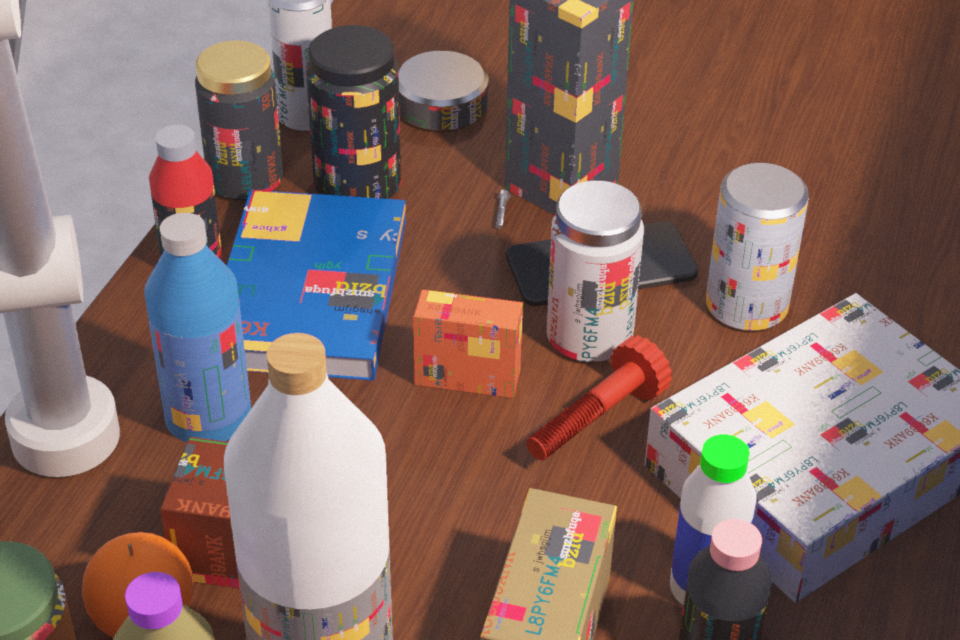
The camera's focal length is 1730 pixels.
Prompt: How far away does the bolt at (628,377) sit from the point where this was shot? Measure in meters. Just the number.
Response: 1.27

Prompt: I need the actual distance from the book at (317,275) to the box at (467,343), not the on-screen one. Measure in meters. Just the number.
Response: 0.16

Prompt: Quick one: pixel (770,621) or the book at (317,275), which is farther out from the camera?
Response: book at (317,275)

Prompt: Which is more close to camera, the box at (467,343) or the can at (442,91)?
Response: box

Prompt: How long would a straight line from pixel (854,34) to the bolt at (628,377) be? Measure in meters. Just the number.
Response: 0.57

